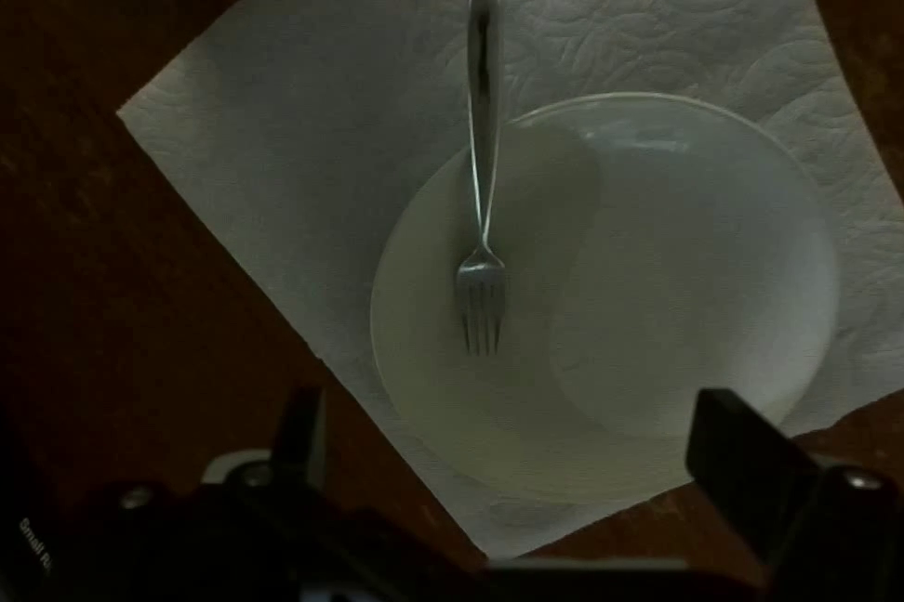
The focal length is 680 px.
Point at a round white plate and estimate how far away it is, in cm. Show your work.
Position in the image: (662, 244)
Opposite edges: (407, 422), (801, 170)
Apparent size = sqrt((801 - 407)^2 + (422 - 170)^2) = 468 px
Real size ≈ 21.6 cm
Depth = focal length * real size / apparent size = 680 * 21.6 / 468 = 31.4 cm
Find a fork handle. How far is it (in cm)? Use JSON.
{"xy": [480, 68], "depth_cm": 28.6}
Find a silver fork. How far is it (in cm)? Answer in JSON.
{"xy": [480, 280], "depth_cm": 34.0}
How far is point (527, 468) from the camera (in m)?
0.386
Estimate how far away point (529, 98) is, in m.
0.309
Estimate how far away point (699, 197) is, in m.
0.312
